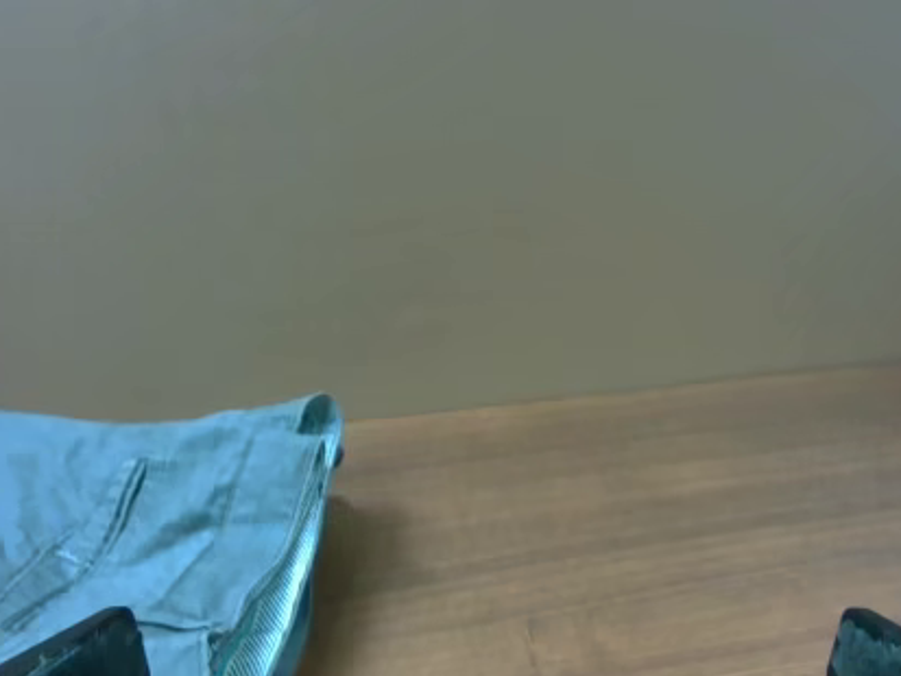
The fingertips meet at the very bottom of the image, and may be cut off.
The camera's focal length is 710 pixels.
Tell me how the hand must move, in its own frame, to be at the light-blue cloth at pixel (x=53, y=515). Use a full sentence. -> Using the gripper's own axes, the move from the fingertips to the light-blue cloth at pixel (x=53, y=515) is 24.1 cm left, 15.6 cm down and 24.4 cm forward.
